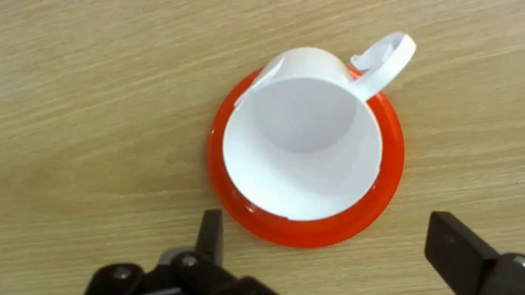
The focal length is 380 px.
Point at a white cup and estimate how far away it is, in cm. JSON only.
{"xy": [301, 136], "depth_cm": 18.9}
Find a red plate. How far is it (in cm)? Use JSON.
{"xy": [322, 232], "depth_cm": 28.3}
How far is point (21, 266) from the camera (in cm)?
34.6
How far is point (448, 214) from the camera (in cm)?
15.2
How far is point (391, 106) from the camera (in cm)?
25.2
